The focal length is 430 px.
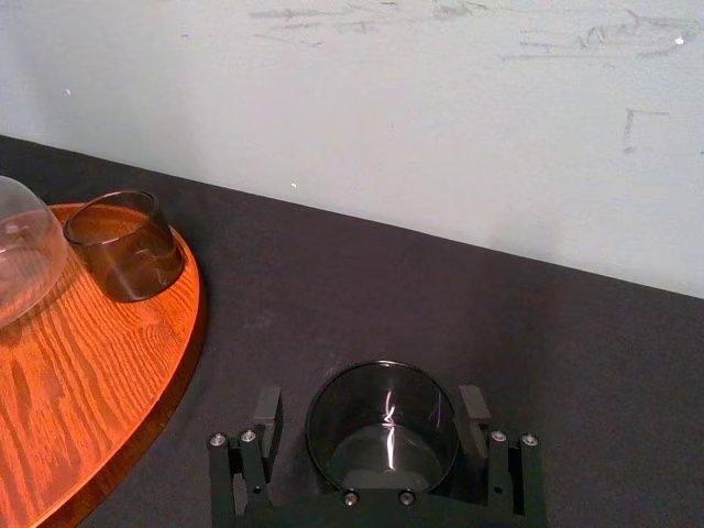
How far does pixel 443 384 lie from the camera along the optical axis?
0.850 ft

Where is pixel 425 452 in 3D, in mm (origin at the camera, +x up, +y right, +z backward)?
(-92, 36, -219)

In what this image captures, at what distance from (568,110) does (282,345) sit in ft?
0.781

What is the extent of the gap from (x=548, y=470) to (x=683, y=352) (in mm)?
124

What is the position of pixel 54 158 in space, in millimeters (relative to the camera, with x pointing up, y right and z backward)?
(141, -378, -540)

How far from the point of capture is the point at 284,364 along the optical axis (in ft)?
0.909

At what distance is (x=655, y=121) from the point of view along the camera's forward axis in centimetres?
25.5

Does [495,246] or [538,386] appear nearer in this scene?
[538,386]

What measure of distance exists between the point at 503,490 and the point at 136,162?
522mm

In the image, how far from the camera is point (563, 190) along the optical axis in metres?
0.303

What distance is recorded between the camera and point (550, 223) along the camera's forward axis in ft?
1.060

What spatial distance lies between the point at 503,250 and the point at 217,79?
28.7 cm

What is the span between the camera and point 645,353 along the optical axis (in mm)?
264

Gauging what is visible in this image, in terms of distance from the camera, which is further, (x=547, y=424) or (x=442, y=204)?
(x=442, y=204)

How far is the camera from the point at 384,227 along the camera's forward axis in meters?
0.377

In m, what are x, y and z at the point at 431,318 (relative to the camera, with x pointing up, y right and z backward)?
(-0.033, 0.053, -0.297)

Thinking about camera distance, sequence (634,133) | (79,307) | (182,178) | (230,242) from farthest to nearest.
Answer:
(182,178), (230,242), (79,307), (634,133)

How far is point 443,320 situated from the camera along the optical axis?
29.5cm

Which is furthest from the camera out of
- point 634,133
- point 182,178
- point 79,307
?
point 182,178

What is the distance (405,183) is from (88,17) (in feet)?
1.112

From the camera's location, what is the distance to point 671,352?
10.35 inches

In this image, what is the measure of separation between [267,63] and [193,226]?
159 millimetres

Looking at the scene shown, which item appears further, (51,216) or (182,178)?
(182,178)
